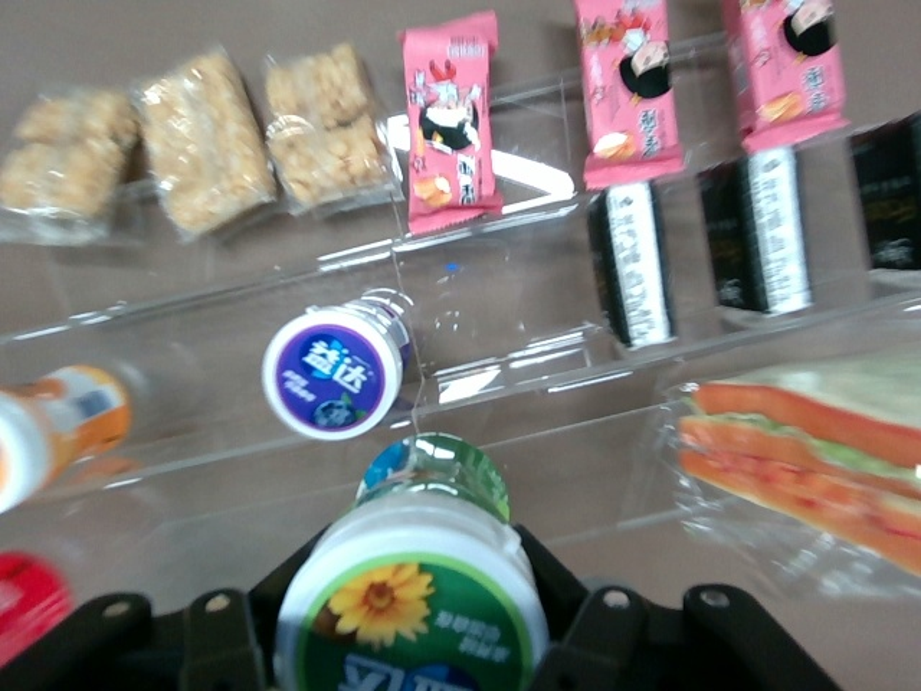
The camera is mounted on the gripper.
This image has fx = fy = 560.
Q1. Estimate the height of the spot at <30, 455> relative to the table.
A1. 165 mm

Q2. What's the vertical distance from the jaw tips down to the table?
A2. 245 mm

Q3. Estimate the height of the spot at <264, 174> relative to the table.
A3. 47 mm

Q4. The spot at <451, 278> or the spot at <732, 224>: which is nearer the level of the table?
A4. the spot at <451, 278>

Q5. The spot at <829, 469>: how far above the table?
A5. 213 mm

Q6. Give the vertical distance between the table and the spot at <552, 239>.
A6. 0 mm

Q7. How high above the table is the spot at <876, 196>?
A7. 111 mm

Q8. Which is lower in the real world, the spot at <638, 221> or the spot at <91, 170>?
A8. the spot at <91, 170>

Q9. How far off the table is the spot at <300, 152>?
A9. 47 mm

